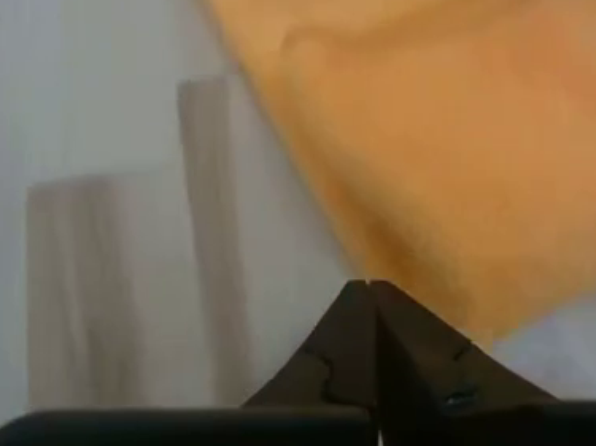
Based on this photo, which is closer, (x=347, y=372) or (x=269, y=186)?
(x=347, y=372)

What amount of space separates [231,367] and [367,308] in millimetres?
51

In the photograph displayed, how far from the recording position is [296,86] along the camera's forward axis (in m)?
0.143

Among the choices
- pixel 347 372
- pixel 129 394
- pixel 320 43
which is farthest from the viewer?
pixel 320 43

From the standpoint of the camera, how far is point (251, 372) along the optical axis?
0.126 meters

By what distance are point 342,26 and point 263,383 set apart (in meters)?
0.101

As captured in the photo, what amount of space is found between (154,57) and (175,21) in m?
0.015

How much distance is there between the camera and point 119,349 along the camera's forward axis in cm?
12.9

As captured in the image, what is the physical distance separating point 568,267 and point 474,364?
73 millimetres

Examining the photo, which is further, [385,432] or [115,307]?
[115,307]

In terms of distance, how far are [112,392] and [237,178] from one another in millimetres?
63

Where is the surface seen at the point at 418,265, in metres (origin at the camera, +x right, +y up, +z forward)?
(0.030, -0.010, 0.126)

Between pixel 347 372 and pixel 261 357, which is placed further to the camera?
pixel 261 357

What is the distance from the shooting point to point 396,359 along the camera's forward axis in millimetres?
78

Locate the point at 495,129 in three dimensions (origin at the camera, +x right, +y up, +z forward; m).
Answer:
(0.052, 0.025, 0.134)

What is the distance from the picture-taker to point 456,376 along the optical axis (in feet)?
0.213

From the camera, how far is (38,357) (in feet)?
0.422

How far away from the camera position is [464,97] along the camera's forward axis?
138 millimetres

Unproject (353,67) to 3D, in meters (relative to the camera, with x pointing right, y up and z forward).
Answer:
(0.016, 0.044, 0.143)

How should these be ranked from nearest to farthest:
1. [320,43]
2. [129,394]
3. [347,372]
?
[347,372] < [129,394] < [320,43]

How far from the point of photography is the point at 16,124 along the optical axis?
15.2 cm

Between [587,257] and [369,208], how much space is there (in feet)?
0.184

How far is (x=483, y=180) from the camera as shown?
13.0cm
